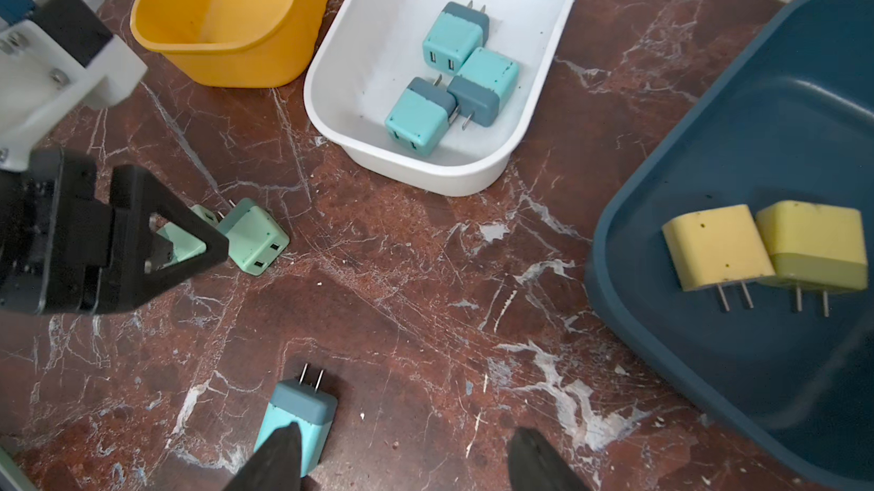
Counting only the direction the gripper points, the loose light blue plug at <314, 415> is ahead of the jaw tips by 10 cm.
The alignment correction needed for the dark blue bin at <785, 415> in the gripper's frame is 22 cm to the right and 9 cm down.
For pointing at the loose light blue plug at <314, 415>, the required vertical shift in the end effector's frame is down.
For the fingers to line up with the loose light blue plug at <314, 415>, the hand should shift 6 cm to the left.
